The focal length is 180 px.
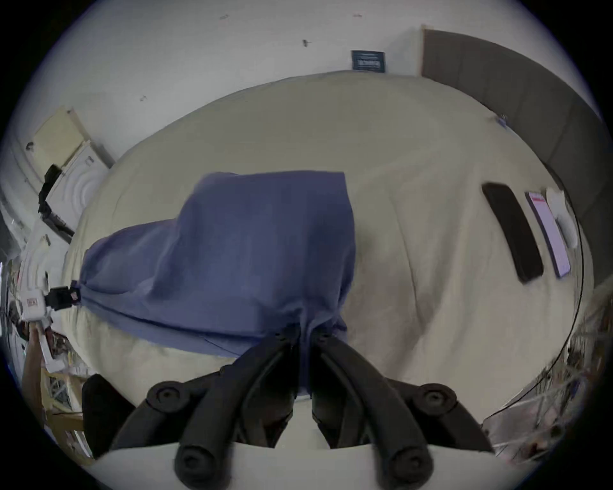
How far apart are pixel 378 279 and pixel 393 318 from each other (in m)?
0.035

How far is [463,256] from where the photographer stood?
13.6 centimetres

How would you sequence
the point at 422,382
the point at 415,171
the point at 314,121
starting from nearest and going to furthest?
1. the point at 422,382
2. the point at 415,171
3. the point at 314,121

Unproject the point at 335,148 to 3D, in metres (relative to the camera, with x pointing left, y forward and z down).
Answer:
(-0.041, 0.231, -0.137)

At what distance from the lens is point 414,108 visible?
274mm

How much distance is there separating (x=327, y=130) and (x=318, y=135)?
0.78 inches

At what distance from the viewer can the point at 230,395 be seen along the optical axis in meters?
0.042

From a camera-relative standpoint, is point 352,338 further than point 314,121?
No

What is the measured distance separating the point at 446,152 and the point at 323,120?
0.219 meters

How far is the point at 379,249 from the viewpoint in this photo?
0.513ft

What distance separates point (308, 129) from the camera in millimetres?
270

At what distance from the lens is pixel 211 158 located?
0.931ft

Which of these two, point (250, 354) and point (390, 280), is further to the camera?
point (390, 280)

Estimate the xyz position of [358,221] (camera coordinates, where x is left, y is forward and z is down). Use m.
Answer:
(-0.051, 0.173, -0.023)

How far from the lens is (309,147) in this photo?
0.241m

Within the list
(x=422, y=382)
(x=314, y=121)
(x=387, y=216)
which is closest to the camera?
(x=422, y=382)

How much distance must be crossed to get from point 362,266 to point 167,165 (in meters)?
0.468

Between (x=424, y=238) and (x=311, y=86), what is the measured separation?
585mm

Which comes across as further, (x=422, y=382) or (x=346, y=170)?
(x=346, y=170)

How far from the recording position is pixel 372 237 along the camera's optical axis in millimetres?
163

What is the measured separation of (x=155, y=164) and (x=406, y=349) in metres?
0.641

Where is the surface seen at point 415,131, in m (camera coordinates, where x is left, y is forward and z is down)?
(-0.183, 0.230, -0.191)

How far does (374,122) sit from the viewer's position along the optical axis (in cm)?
25.5
